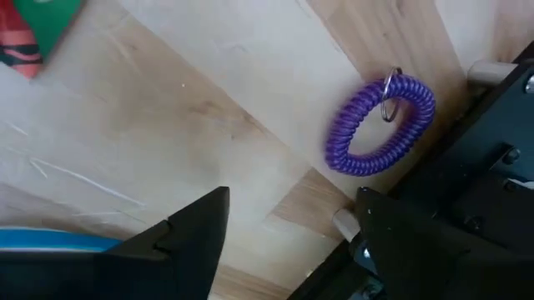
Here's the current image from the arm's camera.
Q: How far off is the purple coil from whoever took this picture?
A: ~130 mm
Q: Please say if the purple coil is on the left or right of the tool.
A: Right
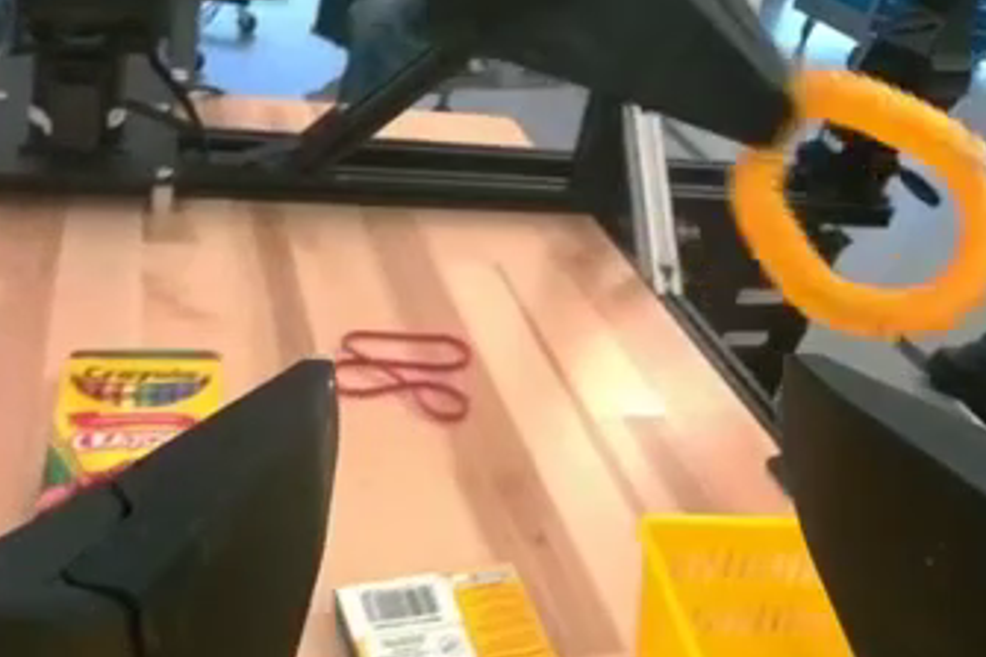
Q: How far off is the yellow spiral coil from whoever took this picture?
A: ~185 mm
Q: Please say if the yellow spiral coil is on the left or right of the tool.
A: Right
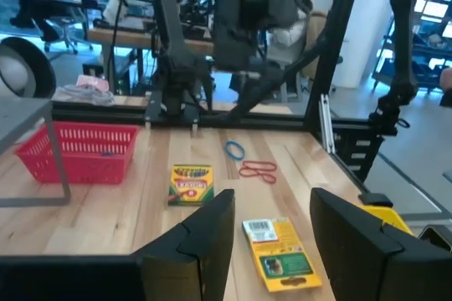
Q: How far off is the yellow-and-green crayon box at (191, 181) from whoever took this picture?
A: ~459 mm
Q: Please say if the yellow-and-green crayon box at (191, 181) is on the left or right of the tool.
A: Left
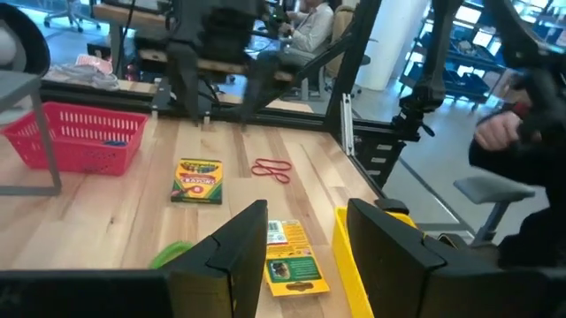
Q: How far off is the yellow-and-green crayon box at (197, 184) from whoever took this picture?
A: ~433 mm
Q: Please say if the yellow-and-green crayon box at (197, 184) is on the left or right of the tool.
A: Left
